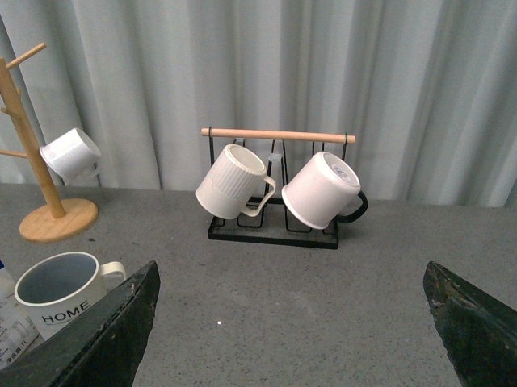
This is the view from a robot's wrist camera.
The z-distance from the camera to the cup near (63, 285) is 0.39 m.
Taken left-right from the claw, the cup near (63, 285) is located 0.25 m to the left.
